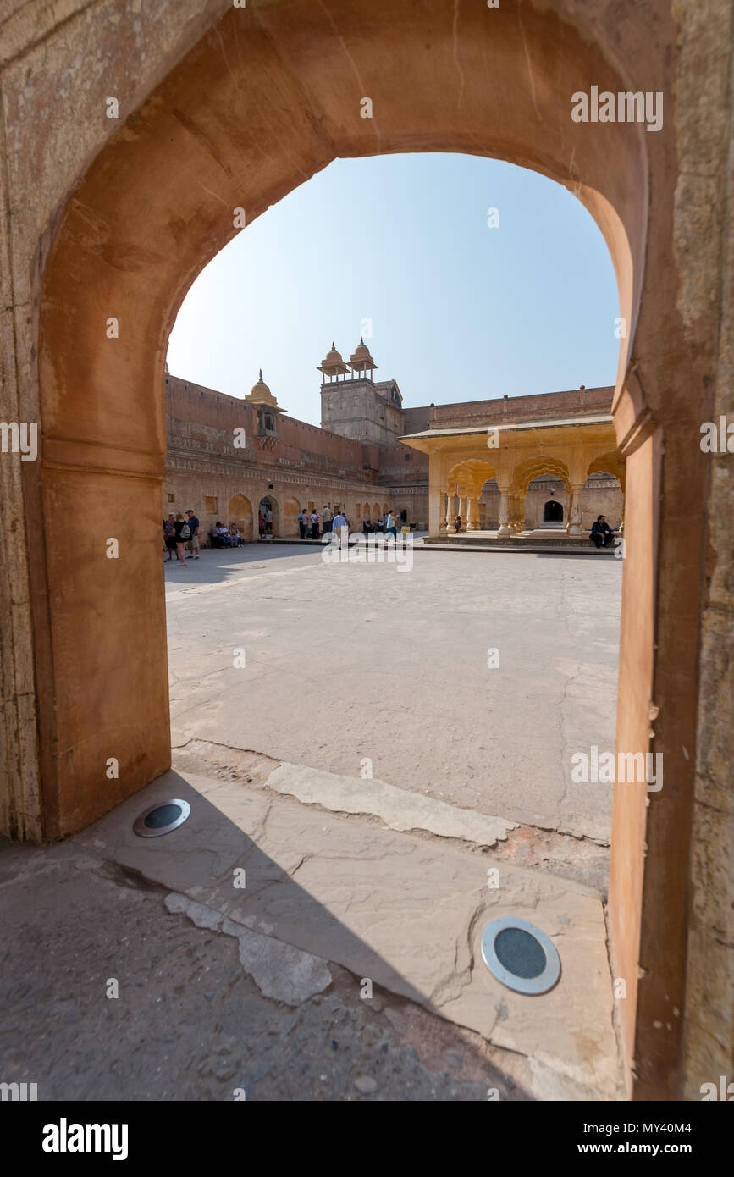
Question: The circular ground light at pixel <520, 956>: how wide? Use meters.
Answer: 0.240 meters

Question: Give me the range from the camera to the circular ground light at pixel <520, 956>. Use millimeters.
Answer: 1491 millimeters

